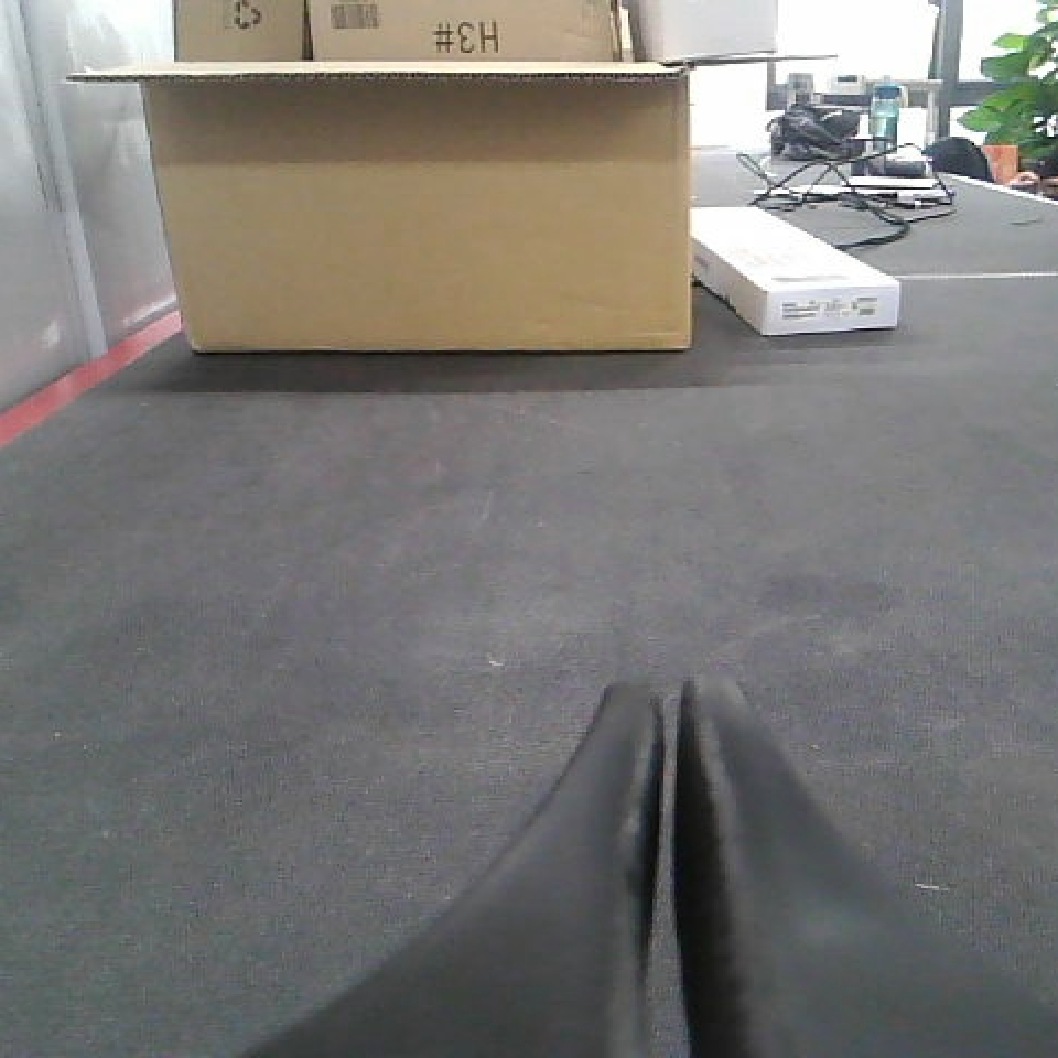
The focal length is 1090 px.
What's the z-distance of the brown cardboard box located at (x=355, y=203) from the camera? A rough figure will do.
Approximately 92cm.
